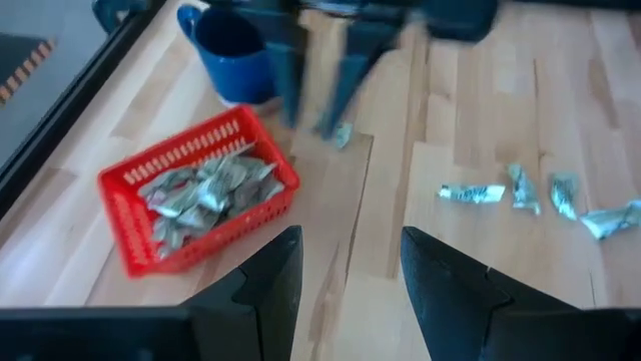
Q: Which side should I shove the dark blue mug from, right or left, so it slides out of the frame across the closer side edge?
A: right
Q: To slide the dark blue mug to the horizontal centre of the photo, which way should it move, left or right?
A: right
